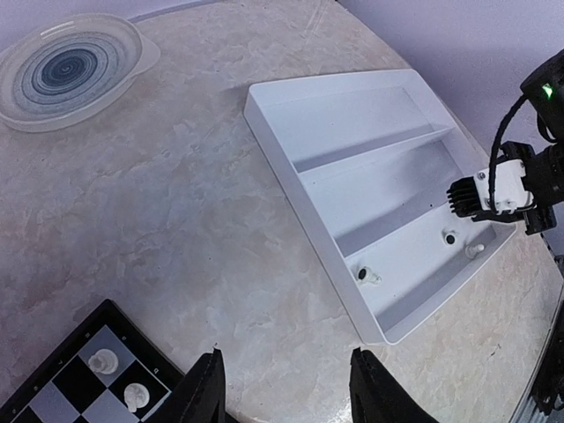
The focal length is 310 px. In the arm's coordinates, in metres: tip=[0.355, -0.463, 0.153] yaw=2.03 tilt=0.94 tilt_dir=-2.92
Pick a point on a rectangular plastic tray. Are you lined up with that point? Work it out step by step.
Rectangular plastic tray: pixel (352, 132)
Going straight down, the gripper lands at: (230, 358)
Offset right in the picture: about 0.128 m
Offset up in the picture: about 0.236 m
Picture right, in the arm's axes = (cos(yaw), sin(yaw)) = (cos(2.03), sin(2.03)) = (-0.443, 0.896)
Picture up, in the arm's axes = (-sin(yaw), cos(yaw)) = (-0.896, -0.443)
Move = offset right * picture right + offset up * picture up = 0.128 * (-0.443, 0.896) + 0.236 * (-0.896, -0.443) = (-0.268, 0.010) m
Goal = tip + move = (0.355, -0.463) + (-0.268, 0.010) = (0.087, -0.453) m
Distance to move = sqrt((-0.268)^2 + 0.010^2) = 0.268 m
Lined up (within 0.02 m)? 0.268 >= 0.02, so no
